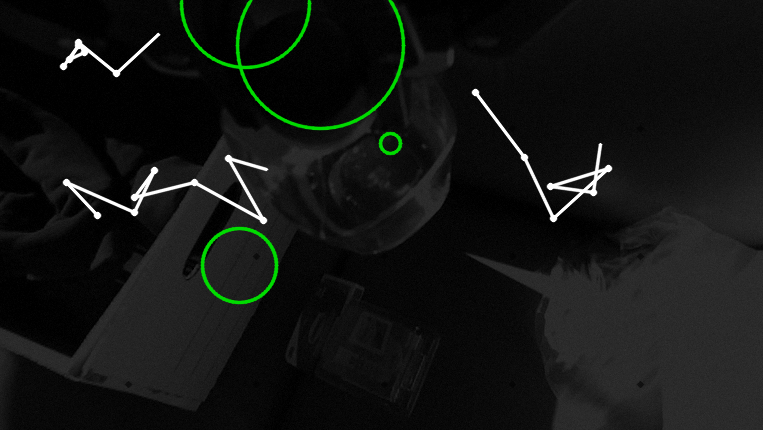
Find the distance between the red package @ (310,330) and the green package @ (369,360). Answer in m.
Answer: It's about 0.086 metres.
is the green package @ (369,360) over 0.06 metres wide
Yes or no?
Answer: Yes
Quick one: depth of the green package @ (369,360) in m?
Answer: Around 0.712 metres.
